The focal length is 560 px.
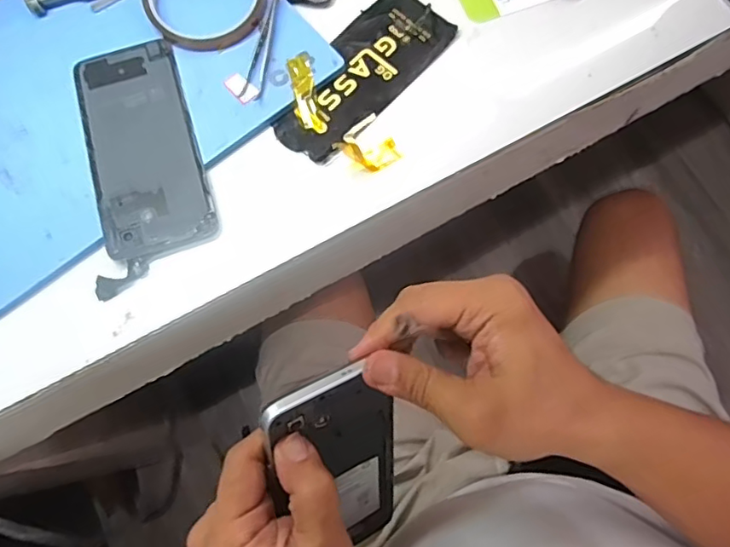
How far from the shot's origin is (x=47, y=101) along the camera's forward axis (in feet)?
1.320

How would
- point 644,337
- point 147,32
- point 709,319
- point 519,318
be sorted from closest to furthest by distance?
1. point 519,318
2. point 147,32
3. point 644,337
4. point 709,319

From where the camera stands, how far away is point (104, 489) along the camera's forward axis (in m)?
1.005

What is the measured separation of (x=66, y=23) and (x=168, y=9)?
8.1cm

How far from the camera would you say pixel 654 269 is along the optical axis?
1.960ft

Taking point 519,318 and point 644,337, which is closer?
point 519,318

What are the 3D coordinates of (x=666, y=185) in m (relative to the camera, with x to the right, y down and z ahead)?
(0.657, -0.196, 1.201)

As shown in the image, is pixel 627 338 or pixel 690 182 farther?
pixel 690 182

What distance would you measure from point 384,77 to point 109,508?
94.2 centimetres

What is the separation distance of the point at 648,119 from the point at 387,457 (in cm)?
108.5

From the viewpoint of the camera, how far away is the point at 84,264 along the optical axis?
1.227ft

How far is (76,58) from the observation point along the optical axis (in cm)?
41.1

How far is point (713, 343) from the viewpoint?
1.135 m

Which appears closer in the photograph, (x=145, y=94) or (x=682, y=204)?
(x=145, y=94)

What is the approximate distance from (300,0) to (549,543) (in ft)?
1.336

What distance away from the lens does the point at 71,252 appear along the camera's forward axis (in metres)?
0.377

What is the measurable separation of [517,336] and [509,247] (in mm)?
927

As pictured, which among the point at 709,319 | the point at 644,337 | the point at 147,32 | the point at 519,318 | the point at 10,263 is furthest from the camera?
the point at 709,319

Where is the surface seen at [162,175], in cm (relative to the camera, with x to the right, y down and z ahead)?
(-14.0, -6.9, 38.5)

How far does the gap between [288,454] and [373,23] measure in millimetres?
315

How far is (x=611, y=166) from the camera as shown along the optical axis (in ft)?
3.882

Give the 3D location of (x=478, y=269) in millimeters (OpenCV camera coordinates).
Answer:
(237, -12, 1164)

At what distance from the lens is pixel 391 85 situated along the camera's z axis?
1.325 feet
